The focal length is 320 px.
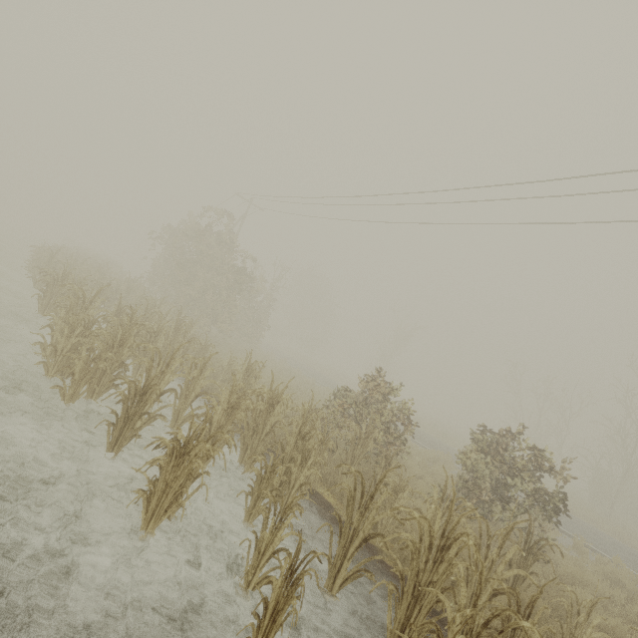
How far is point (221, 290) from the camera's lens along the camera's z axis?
61.2 feet

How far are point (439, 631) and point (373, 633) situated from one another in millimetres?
1402

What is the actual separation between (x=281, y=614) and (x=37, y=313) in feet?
38.7

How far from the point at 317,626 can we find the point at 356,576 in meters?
0.69

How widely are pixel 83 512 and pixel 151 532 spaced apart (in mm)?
860

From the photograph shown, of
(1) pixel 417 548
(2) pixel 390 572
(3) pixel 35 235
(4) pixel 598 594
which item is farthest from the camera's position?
(3) pixel 35 235

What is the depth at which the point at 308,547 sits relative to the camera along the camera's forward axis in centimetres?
498

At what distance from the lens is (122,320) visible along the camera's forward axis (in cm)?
755

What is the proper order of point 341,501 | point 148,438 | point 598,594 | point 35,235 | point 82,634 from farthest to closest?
point 35,235 > point 598,594 > point 341,501 > point 148,438 > point 82,634

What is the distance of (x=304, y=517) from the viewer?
5.71 metres

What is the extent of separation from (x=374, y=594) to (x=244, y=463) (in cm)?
319

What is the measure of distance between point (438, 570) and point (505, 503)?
507 centimetres

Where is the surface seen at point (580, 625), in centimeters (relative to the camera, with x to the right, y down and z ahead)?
(352, 413, 430)

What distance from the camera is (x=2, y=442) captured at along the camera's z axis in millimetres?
4355

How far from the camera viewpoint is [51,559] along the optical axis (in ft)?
10.2

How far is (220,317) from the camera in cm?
1859

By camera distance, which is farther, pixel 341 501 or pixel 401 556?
pixel 341 501

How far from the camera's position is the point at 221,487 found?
5.57 meters

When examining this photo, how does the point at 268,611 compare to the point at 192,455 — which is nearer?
the point at 268,611

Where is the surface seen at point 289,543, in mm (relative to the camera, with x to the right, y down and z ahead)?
(-452, 3455, 4902)

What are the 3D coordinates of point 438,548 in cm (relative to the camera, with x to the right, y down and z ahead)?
(135, 260, 361)
